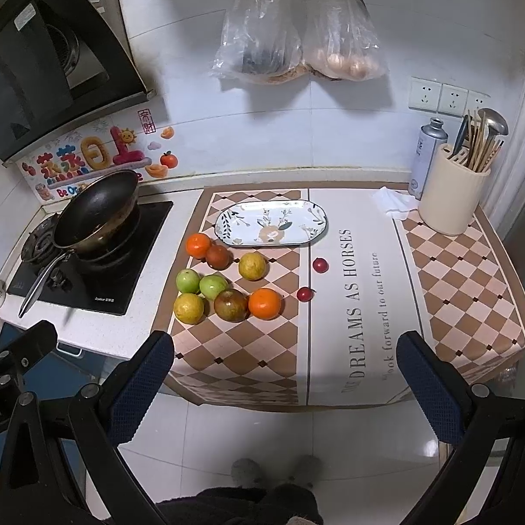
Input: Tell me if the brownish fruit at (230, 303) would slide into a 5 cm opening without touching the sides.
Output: no
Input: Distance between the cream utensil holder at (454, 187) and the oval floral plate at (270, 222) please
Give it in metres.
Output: 0.458 m
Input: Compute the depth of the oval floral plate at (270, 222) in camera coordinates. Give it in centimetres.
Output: 66.9 cm
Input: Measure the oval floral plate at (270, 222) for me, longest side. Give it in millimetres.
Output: 277 mm
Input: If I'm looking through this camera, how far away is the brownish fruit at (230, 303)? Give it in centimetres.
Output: 48.0 cm
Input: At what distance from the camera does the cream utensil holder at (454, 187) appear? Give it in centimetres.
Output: 51.2 cm
